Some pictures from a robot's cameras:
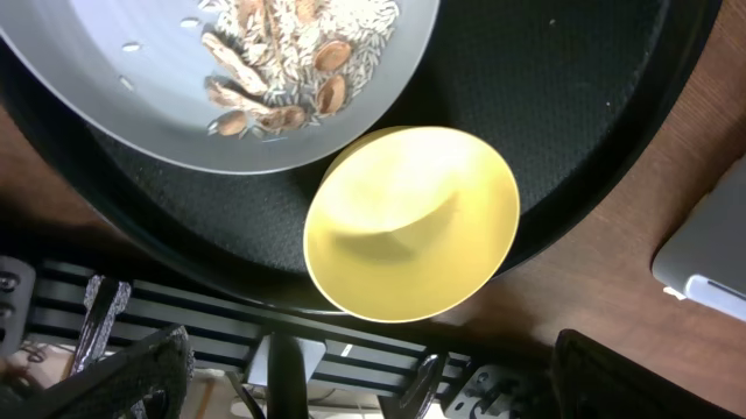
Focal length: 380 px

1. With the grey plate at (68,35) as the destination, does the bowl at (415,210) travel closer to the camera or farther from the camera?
closer
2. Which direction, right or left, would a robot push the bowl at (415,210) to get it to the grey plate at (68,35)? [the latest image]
left
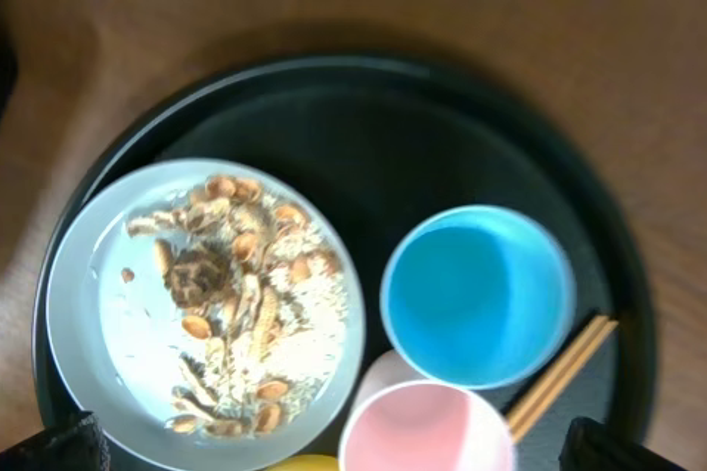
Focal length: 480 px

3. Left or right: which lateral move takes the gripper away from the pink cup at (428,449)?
left
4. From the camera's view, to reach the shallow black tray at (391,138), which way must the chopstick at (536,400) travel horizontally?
left
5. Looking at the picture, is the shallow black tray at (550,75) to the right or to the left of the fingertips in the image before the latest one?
right
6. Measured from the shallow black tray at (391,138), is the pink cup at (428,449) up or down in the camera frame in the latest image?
down
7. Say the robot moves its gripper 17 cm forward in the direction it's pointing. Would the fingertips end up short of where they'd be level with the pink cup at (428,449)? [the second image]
No.
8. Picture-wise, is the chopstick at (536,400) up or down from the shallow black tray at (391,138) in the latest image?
down
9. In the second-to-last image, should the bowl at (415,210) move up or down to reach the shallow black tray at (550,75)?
up
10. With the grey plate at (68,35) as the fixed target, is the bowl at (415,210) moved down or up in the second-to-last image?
up
